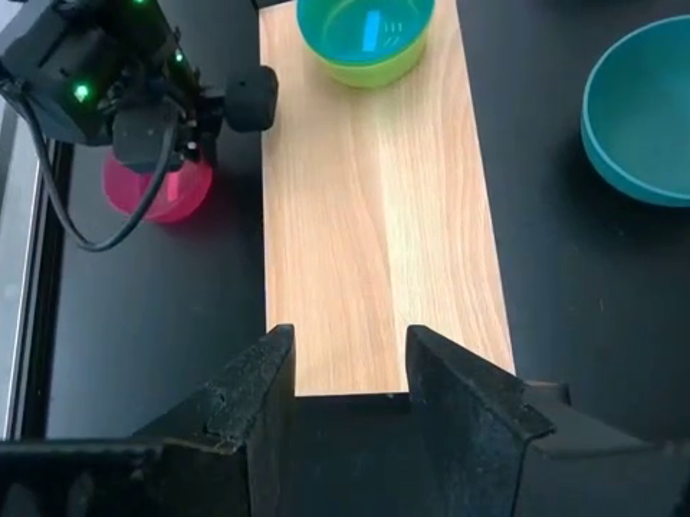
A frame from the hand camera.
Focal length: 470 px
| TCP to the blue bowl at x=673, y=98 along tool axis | 0.326 m |
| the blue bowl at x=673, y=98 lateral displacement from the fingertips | Right 0.302 m |
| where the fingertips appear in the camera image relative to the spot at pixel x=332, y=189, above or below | Below |
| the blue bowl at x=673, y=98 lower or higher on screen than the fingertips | Higher |
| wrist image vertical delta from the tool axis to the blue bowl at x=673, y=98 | Up 0.054 m |
